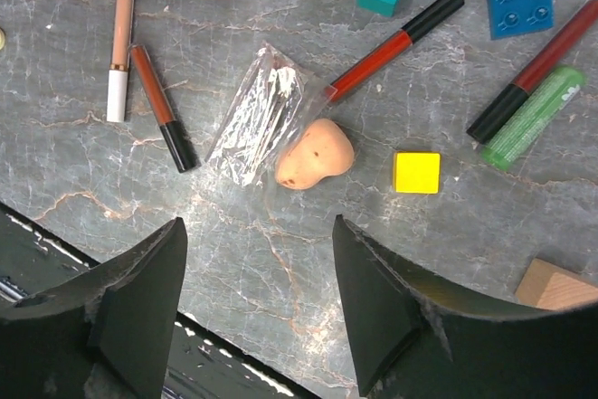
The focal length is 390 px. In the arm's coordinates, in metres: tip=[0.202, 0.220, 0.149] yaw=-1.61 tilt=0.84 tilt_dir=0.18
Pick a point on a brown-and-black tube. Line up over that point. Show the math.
Brown-and-black tube: at (181, 149)
Spot straight below the gripper: (305, 191)
Gap right in the picture ≈ -0.092 m
Gap up in the picture ≈ 0.030 m
Picture right, in the arm's axes = (cos(yaw), sin(yaw)) = (cos(-1.61), sin(-1.61)) = (-0.039, -0.999)
Picture up, in the arm's axes = (-sin(yaw), cos(yaw)) = (0.999, -0.039)
Move = gap right × picture right + gap up × picture up = -0.092 × (-0.039, -0.999) + 0.030 × (0.999, -0.039) = (0.034, 0.091) m
New position = tip + move = (0.202, 0.220) + (0.034, 0.091) = (0.236, 0.311) m
Length of the move = √(0.034² + 0.091²) = 0.097 m
Lined up already (within 0.02 m)? 0.097 ≥ 0.02, so no
